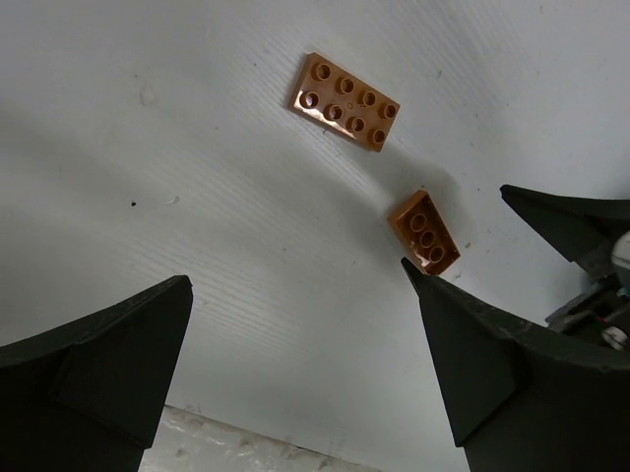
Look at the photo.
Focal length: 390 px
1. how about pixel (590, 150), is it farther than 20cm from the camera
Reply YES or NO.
YES
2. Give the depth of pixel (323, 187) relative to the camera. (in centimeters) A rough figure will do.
About 24cm
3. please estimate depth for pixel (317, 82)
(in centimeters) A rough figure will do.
About 21cm
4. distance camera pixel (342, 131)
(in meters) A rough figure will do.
About 0.22m
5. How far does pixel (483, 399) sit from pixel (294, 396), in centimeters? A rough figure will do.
About 21cm
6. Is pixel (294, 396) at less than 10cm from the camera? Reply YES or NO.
NO
